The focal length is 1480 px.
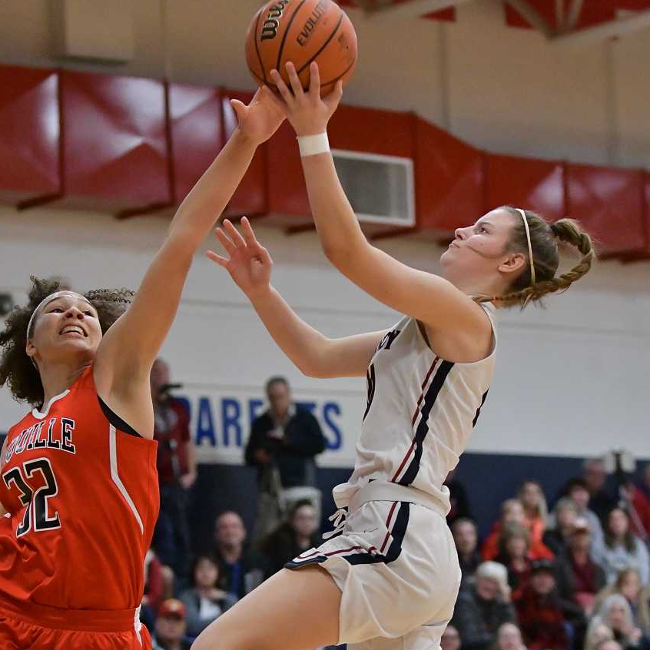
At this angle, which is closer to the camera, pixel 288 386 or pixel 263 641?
pixel 263 641

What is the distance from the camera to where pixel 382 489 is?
13.9ft

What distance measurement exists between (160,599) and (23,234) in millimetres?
3860

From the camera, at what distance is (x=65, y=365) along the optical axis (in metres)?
4.63

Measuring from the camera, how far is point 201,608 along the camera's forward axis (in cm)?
1090

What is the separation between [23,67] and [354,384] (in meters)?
4.43

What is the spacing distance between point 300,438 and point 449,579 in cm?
818

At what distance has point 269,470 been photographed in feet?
40.5

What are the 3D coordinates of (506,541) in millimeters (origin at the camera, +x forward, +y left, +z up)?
(12787, -1571, -1870)

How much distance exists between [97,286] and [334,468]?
2860mm

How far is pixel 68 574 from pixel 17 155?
8663mm

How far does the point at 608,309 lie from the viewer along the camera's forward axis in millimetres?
16475

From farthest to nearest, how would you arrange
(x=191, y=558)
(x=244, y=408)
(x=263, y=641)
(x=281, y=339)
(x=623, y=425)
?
(x=623, y=425)
(x=244, y=408)
(x=191, y=558)
(x=281, y=339)
(x=263, y=641)

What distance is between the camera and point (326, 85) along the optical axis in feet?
14.3

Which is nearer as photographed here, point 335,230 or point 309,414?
point 335,230

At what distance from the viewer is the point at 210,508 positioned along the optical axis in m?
13.2

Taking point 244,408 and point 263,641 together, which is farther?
point 244,408

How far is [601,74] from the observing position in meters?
16.7

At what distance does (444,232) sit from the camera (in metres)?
14.8

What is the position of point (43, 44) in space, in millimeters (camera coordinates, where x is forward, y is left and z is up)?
(13130, 2489, 2482)

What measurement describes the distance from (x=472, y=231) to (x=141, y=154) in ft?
28.8

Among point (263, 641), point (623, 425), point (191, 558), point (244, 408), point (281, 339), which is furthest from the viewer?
point (623, 425)

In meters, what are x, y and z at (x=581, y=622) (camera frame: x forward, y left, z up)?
(12.72, -2.21, -2.56)
